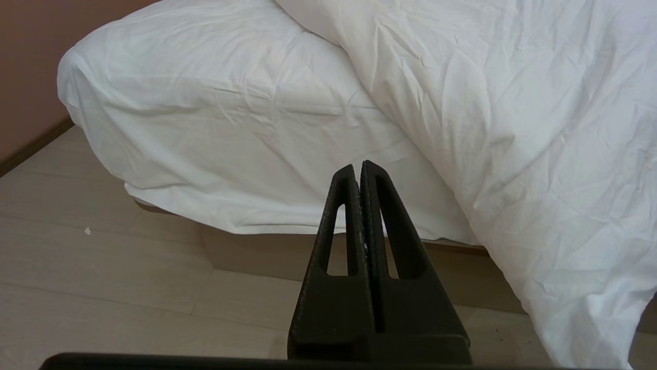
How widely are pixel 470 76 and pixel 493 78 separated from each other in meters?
0.02

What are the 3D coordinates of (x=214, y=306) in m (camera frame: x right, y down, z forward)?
(-0.270, 0.277, 0.795)

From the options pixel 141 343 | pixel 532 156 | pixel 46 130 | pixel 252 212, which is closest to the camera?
pixel 532 156

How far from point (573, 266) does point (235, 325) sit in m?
0.67

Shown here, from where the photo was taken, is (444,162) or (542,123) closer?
(542,123)

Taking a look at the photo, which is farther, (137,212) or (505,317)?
(137,212)

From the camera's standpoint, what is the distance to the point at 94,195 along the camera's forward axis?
1.06 m

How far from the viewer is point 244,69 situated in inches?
19.06

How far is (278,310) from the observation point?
0.79 metres

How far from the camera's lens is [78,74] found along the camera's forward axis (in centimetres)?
52.2

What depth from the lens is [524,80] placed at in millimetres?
360

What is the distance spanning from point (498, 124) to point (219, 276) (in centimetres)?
73.6

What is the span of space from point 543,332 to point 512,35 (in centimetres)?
32.5

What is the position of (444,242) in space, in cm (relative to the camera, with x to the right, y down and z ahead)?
(19.0, 8.7, 54.9)

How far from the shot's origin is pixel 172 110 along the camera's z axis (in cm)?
51.5

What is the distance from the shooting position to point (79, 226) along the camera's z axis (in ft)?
3.19

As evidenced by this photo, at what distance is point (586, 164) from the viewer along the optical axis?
316 millimetres
